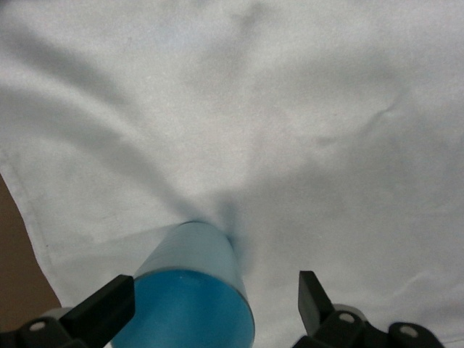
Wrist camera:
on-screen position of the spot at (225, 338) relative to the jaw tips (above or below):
Below.
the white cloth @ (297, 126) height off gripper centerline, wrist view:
Up by 3.7 inches.
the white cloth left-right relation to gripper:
Right.
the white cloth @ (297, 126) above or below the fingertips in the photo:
Above.
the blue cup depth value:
5.7 inches.
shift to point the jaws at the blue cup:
Left by 0.4 inches, then down by 0.1 inches.
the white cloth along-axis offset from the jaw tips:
1.7 inches.
